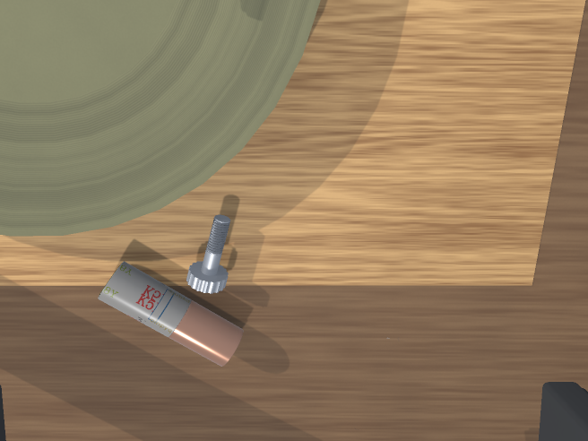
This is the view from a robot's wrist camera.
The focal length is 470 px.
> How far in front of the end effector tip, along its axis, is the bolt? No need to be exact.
0.13 m
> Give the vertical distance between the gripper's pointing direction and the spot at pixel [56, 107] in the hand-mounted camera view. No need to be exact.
0.07 m up
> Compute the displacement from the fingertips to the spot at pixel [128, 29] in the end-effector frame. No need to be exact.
0.07 m left, 0.10 m up and 0.12 m forward
